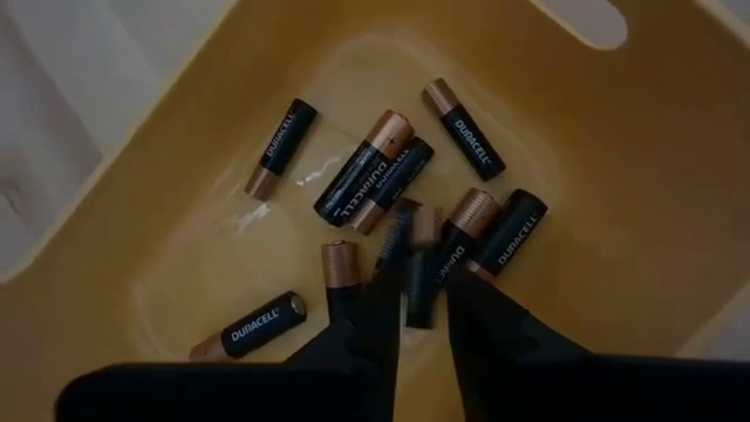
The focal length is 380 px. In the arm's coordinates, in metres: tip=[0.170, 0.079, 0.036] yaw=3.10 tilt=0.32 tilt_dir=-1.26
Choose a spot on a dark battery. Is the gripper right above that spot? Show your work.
Dark battery: pixel (418, 245)
Going straight down, the gripper lands at: (416, 257)
Offset right in the image ≈ 0.001 m
Offset up in the image ≈ 0.005 m
Image right, in the arm's axes = (cos(yaw), sin(yaw)) = (cos(3.10), sin(3.10)) = (-0.999, 0.042)
Image up, in the arm's axes = (-sin(yaw), cos(yaw)) = (-0.042, -0.999)
Move = offset right × image right + offset up × image up = 0.001 × (-0.999, 0.042) + 0.005 × (-0.042, -0.999) = (-0.001, -0.005) m
New position = tip + move = (0.170, 0.079) + (-0.001, -0.005) = (0.169, 0.074) m
Distance to move = √((-0.001)² + (-0.005)²) = 0.005 m
Lined up (within 0.02 m)? 0.005 < 0.02, so yes
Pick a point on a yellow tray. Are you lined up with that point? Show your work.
Yellow tray: pixel (140, 186)
Going straight down, the gripper lands at: (416, 257)
Offset right in the image ≈ -0.095 m
Offset up in the image ≈ 0.027 m
Image right, in the arm's axes = (cos(yaw), sin(yaw)) = (cos(3.10), sin(3.10)) = (-0.999, 0.042)
Image up, in the arm's axes = (-sin(yaw), cos(yaw)) = (-0.042, -0.999)
Move = offset right × image right + offset up × image up = -0.095 × (-0.999, 0.042) + 0.027 × (-0.042, -0.999) = (0.094, -0.031) m
New position = tip + move = (0.170, 0.079) + (0.094, -0.031) = (0.264, 0.048) m
Distance to move = √(0.094² + (-0.031)²) = 0.099 m
Lined up (within 0.02 m)? 0.099 ≥ 0.02, so no
